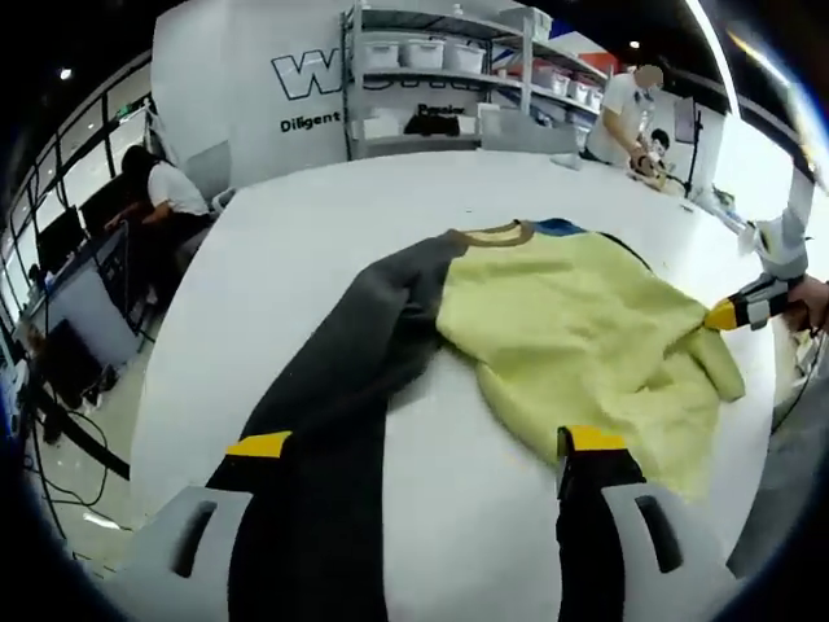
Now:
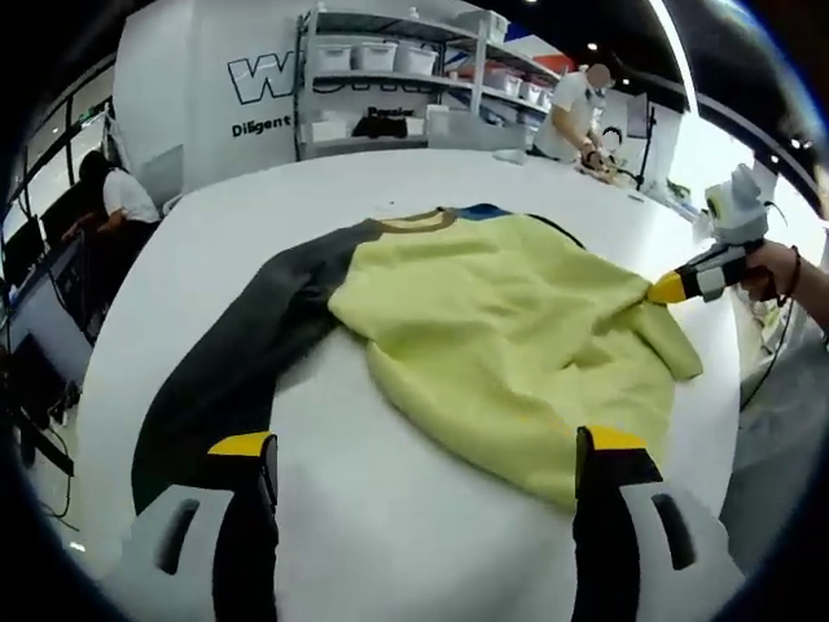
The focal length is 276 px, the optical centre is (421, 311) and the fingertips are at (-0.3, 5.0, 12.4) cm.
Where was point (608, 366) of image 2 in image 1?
[671, 388]
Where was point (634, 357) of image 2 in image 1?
[691, 379]
